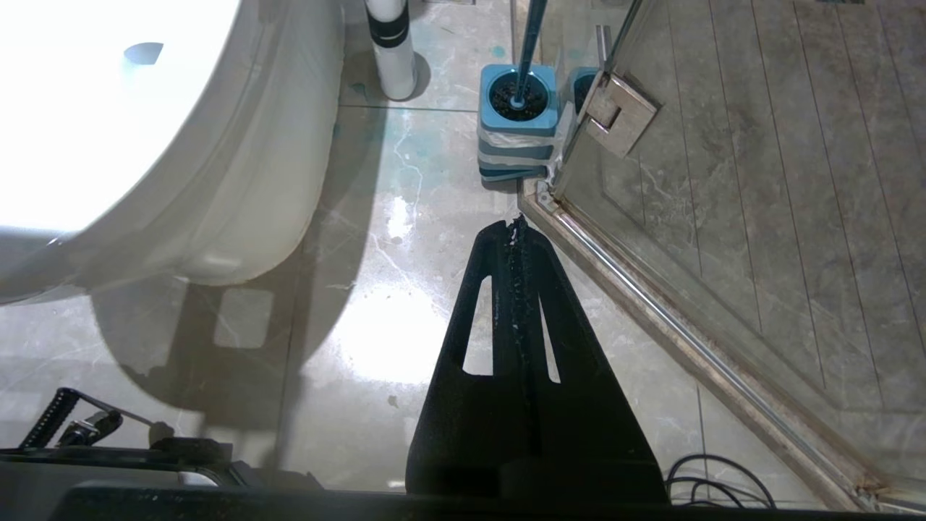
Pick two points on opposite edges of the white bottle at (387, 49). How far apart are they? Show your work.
Actual span ≈ 5.4 cm
Opposite edges: (374, 51), (411, 46)
Span in the image = √((411 − 374)² + (51 − 46)²) = 37 px
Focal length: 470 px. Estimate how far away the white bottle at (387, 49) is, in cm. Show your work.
Distance from the camera = focal length × actual span ÷ span in the image = 470 × 5.4 ÷ 37 = 68.6 cm
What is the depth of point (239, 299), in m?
0.680
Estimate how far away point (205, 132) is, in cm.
28.6
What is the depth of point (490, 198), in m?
0.724
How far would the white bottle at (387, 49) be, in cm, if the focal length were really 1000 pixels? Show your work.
Distance from the camera = focal length × actual span ÷ span in the image = 1000 × 5.4 ÷ 37 = 145.9 cm
